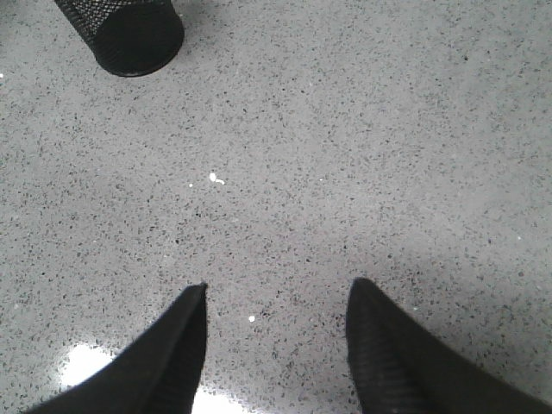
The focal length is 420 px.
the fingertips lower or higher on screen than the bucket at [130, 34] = lower
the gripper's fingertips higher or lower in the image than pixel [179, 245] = lower
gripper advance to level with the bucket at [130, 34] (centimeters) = 26
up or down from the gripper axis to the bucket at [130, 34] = up
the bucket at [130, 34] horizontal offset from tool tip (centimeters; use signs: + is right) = -11
